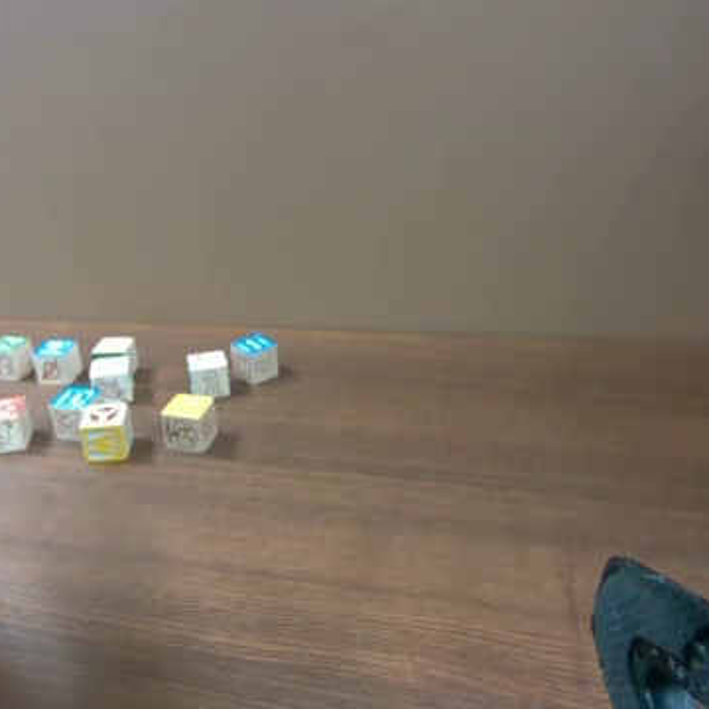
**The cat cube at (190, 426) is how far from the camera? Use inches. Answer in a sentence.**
In camera coordinates, the cat cube at (190, 426) has a depth of 17.6 in.

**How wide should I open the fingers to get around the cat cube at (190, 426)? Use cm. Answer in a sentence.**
The span of the cat cube at (190, 426) from edge to edge is 3.7 cm.

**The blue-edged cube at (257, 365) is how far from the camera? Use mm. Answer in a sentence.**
The z-distance from the camera to the blue-edged cube at (257, 365) is 538 mm.

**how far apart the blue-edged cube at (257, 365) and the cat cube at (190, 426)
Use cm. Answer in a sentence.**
The Euclidean distance from the blue-edged cube at (257, 365) to the cat cube at (190, 426) measures 10.8 cm.

